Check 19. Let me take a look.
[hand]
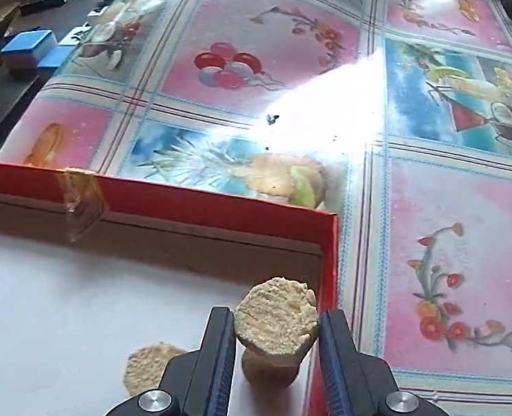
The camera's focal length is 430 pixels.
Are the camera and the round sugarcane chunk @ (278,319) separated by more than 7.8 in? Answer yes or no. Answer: no
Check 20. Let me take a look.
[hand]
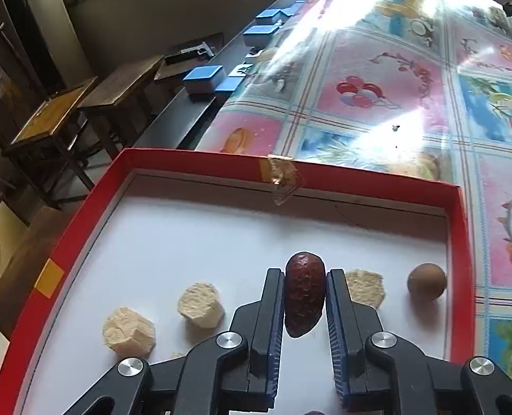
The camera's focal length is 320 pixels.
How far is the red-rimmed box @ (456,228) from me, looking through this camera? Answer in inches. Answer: 6.6 in
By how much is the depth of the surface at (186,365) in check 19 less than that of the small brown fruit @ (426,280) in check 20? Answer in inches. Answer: 2.2 in
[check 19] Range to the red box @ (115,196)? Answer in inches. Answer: 7.7 in
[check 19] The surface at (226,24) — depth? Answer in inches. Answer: 11.5 in
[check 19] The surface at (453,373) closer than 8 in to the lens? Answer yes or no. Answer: yes
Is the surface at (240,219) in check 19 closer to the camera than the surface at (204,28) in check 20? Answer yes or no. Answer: yes
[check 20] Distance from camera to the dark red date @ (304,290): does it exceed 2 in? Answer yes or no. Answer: yes
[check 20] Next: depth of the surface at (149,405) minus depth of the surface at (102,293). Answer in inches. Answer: -5.4 in
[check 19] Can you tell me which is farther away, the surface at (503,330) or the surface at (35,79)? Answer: the surface at (35,79)
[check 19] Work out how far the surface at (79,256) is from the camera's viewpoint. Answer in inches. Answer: 7.7 in
